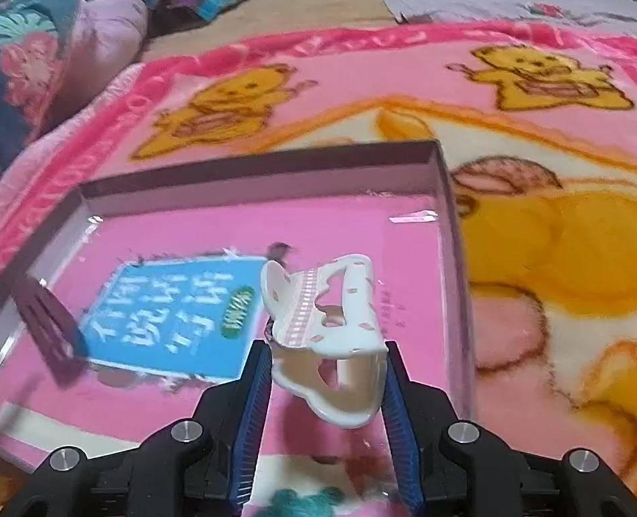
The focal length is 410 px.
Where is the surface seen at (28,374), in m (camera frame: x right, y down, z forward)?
(-0.188, 0.076, 0.210)

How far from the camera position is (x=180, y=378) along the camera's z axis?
0.627ft

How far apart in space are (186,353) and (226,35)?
33.88 inches

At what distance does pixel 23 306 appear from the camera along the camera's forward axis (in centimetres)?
23.3

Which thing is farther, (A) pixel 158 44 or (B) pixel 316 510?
(A) pixel 158 44

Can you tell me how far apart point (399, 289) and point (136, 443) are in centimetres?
15.3

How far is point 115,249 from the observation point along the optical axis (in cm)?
28.8

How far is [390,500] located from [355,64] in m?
0.478

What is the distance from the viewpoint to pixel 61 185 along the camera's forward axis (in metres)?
0.405

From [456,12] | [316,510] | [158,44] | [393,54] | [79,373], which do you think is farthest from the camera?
[158,44]

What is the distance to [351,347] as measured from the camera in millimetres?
108

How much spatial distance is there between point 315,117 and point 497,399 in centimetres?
30.6

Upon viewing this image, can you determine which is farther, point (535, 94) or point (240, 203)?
point (535, 94)

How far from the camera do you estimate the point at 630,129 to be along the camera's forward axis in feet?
0.915

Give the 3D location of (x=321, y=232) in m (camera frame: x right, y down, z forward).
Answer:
(0.002, -0.016, 0.253)

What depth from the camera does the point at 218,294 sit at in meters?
0.226

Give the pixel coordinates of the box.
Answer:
(448, 215)

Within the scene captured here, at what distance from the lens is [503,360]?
17.0cm
